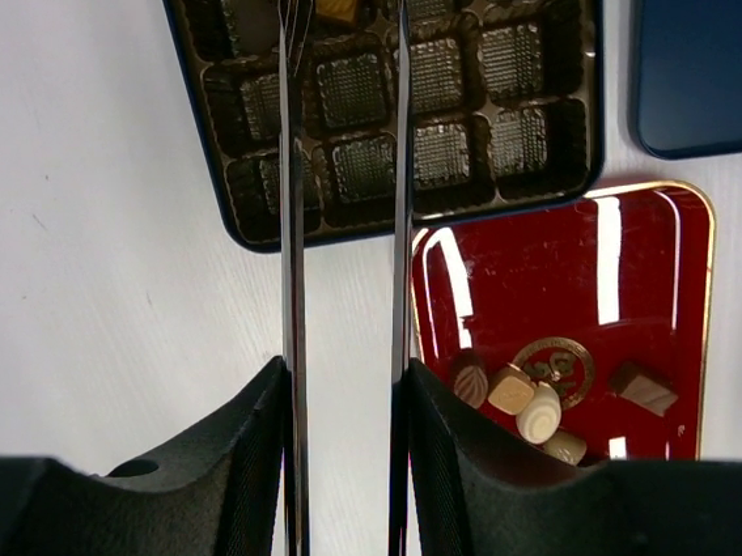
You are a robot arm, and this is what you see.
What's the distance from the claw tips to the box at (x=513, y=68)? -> 20.4 centimeters
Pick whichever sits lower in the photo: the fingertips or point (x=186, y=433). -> point (x=186, y=433)
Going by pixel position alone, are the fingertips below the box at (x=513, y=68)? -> yes
